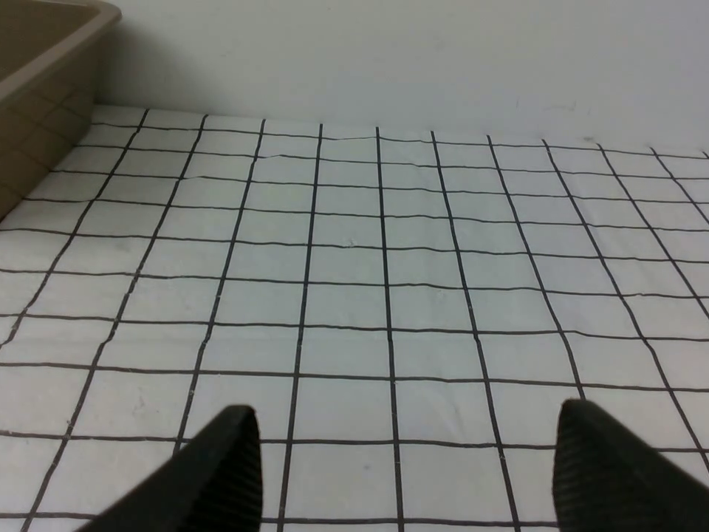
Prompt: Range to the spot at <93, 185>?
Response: 47.0 centimeters

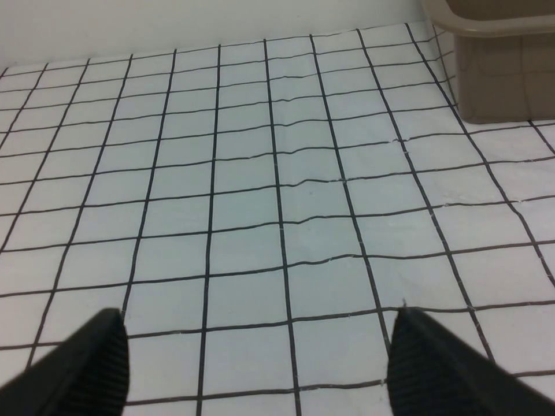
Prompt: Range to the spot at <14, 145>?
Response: 43.6 centimeters

